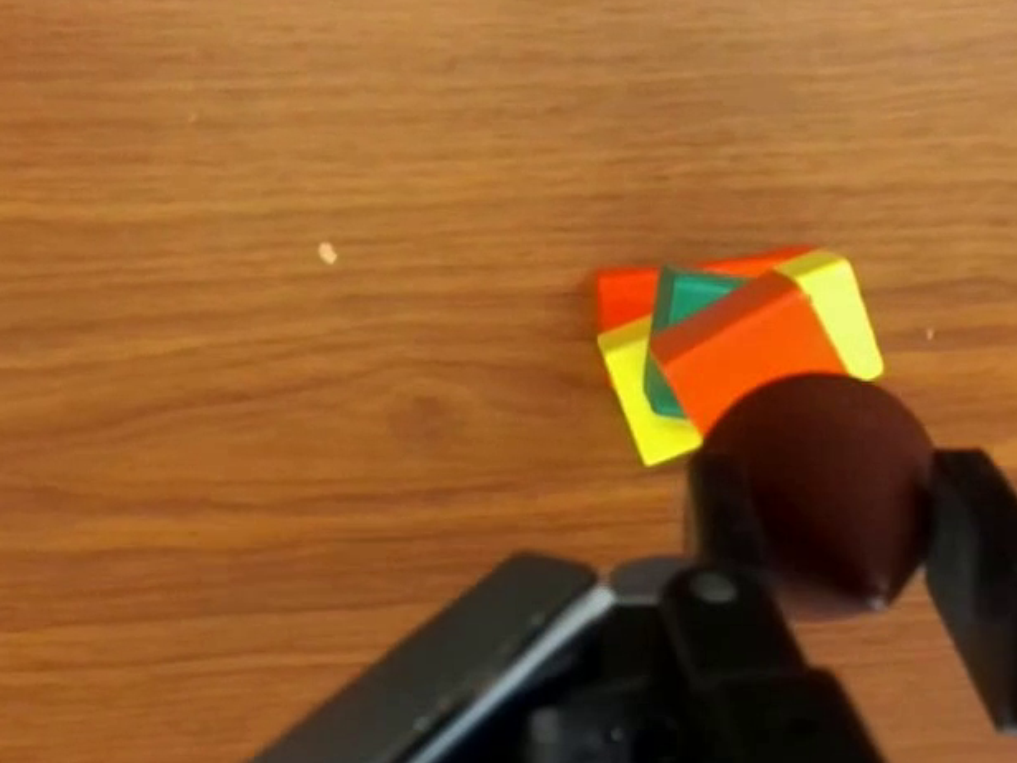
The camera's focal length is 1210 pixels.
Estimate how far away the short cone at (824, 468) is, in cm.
17.2
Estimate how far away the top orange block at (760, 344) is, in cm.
22.5
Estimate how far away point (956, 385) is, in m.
0.34
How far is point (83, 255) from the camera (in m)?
0.32
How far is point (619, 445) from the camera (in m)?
0.33
